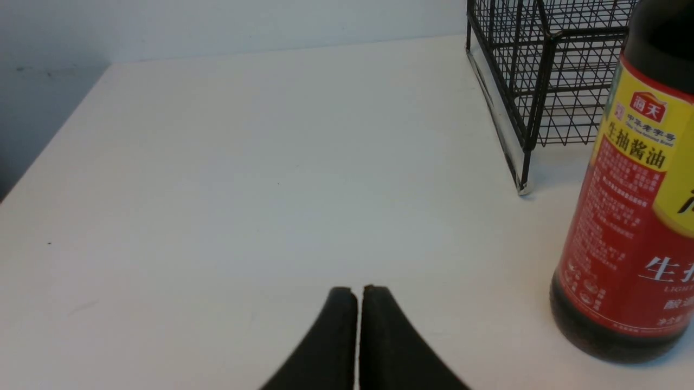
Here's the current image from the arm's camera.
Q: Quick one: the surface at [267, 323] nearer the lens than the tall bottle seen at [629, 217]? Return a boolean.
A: false
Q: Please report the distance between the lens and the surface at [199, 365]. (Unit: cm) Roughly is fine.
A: 31 cm.
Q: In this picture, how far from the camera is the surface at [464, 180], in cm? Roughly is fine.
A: 41 cm from the camera.
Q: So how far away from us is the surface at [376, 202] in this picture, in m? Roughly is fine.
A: 0.40 m.
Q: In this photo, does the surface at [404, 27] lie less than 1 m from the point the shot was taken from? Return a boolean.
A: true
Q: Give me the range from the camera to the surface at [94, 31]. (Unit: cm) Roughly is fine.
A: It's roughly 62 cm from the lens.
